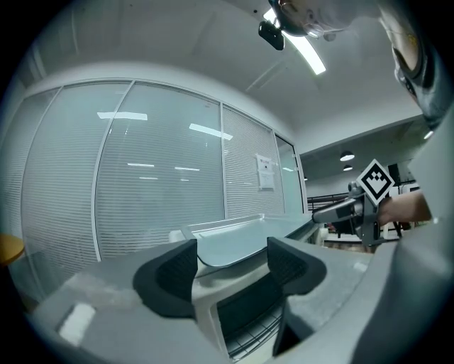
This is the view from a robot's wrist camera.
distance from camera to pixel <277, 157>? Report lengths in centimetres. That's 166.6 cm.
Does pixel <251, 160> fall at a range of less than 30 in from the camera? no
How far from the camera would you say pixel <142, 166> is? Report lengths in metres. I'd estimate 0.672 m.
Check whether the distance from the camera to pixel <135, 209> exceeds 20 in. yes
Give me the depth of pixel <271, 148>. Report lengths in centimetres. Roughly 162.6 cm.
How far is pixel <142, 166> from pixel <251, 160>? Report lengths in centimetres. Roughly 113.3 cm in a straight line.
